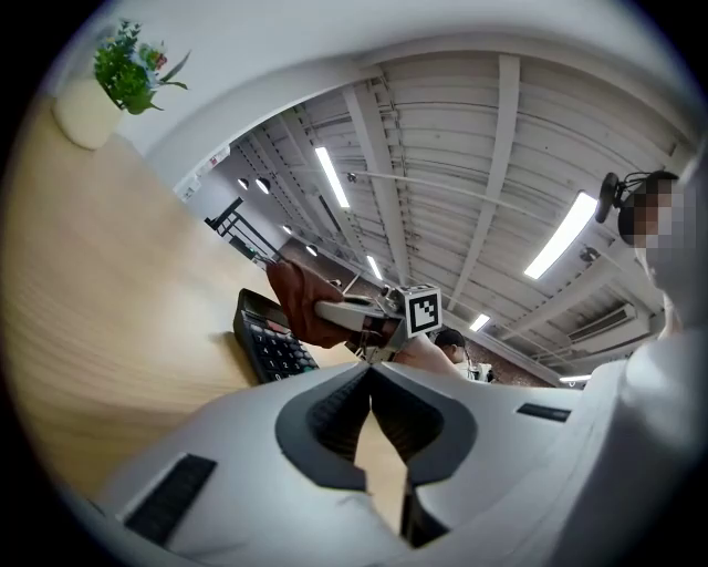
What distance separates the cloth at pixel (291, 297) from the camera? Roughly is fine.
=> 0.2 m
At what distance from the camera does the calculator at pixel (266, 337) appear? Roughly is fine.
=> 0.2 m
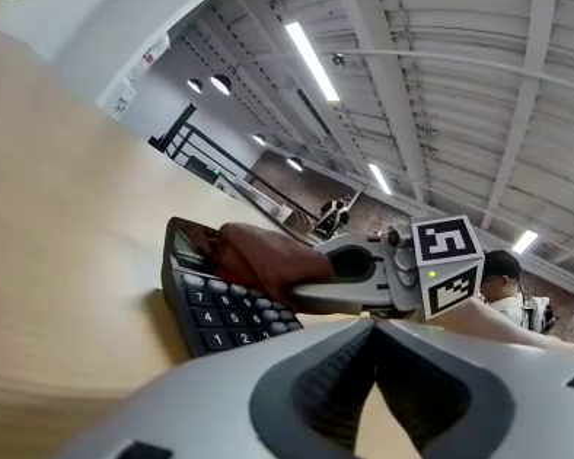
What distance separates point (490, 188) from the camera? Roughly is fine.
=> 2.6 m
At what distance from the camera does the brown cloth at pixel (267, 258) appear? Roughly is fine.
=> 0.2 m
